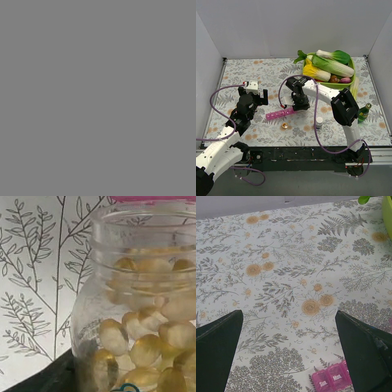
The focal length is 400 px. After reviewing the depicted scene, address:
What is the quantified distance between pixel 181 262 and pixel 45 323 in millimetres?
121

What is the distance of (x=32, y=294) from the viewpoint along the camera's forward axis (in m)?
0.188

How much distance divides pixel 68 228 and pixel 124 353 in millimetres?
77

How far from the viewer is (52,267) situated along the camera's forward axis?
0.574 feet

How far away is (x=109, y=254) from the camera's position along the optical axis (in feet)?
0.317

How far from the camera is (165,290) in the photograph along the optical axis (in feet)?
0.302

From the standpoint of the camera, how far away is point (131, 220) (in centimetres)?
9.6

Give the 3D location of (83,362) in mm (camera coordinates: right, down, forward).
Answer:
(-3, 18, 107)

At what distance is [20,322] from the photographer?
0.203m

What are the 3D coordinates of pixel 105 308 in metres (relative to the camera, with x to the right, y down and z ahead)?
(0.002, 0.003, 0.098)

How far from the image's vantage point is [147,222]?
95 mm

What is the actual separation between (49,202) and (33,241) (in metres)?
0.020

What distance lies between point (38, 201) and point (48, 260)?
2.8cm

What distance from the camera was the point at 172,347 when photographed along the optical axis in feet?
0.303

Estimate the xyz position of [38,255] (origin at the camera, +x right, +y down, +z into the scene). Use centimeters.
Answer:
(-2.4, -1.6, 17.1)

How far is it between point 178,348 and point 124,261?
0.95 inches

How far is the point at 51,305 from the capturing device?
0.192 metres
